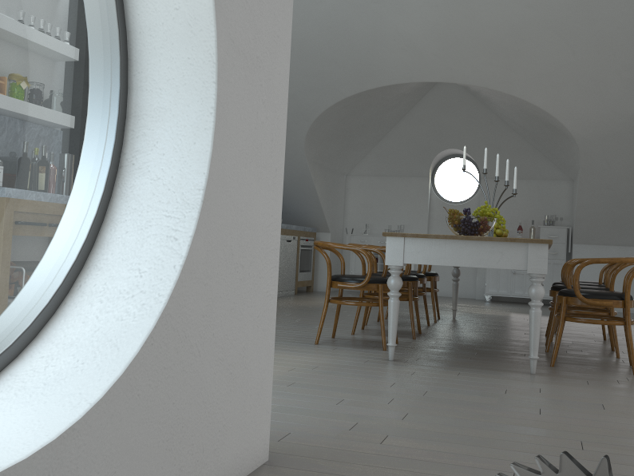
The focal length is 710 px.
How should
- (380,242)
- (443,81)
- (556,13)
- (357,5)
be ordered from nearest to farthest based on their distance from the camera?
(556,13) → (357,5) → (443,81) → (380,242)

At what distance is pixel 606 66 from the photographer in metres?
7.38

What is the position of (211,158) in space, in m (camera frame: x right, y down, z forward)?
(-0.27, -0.20, 1.80)

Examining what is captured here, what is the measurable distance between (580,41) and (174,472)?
682 cm

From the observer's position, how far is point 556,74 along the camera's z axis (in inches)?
299

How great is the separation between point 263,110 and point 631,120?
22.7ft

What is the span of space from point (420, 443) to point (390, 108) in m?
7.67

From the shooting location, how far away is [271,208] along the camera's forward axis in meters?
2.20

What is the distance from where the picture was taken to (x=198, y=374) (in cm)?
179

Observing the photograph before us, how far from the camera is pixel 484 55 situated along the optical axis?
25.0 ft

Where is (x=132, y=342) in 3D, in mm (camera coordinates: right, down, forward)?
(-396, 224, 1546)

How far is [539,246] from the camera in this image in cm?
412

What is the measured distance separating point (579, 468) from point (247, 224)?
1.18 m

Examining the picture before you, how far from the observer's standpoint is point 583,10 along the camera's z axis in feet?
22.7

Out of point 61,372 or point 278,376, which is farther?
point 278,376

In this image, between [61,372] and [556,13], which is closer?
[61,372]

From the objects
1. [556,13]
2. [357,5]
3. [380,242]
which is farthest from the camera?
[380,242]

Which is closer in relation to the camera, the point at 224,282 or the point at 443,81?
the point at 224,282

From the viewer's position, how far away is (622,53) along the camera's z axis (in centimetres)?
720

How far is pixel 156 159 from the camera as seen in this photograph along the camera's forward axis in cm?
184

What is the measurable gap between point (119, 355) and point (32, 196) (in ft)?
116

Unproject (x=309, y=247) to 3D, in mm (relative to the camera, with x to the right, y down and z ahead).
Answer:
(-109, 145, 10365)

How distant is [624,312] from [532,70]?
12.4ft
